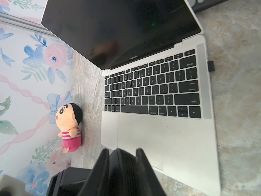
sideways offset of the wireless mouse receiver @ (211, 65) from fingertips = 13 cm right
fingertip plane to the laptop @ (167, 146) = 10 cm
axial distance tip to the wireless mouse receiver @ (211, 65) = 13 cm
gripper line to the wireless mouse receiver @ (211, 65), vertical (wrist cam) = 2 cm up
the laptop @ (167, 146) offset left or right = 8 cm right
